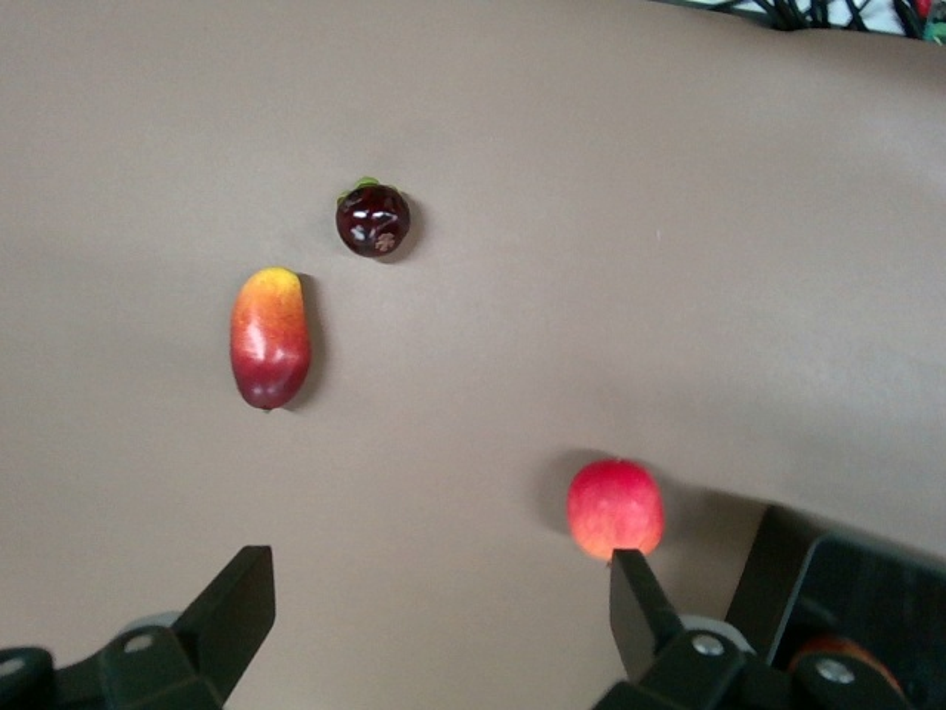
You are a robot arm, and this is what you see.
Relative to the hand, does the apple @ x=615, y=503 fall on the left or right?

right

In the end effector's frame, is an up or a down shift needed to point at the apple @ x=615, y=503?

down

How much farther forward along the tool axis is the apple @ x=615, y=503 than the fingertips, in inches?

9.8

